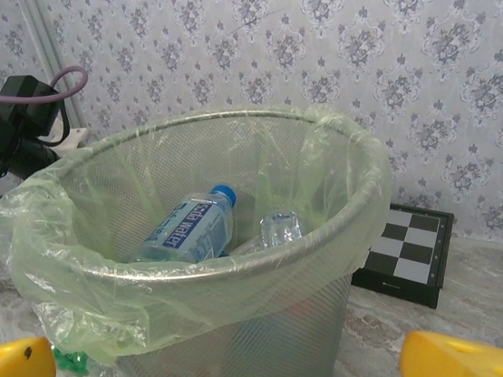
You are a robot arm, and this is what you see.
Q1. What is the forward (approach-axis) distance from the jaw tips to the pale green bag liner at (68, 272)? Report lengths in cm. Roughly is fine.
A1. 9

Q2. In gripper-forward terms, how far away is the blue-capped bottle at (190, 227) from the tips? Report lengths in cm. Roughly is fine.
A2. 22

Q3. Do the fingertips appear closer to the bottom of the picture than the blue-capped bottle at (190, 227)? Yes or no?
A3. Yes.

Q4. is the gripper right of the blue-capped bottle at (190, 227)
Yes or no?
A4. Yes.

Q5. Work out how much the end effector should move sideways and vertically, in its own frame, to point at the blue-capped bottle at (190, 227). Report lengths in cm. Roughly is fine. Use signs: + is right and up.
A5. [-3, -8]

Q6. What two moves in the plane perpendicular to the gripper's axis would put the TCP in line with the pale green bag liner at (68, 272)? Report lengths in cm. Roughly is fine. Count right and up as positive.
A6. [-9, -4]

